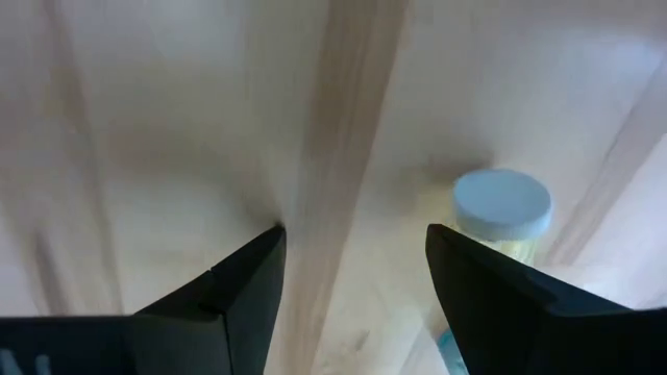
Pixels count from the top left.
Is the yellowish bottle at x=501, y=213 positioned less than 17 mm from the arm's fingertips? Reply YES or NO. NO.
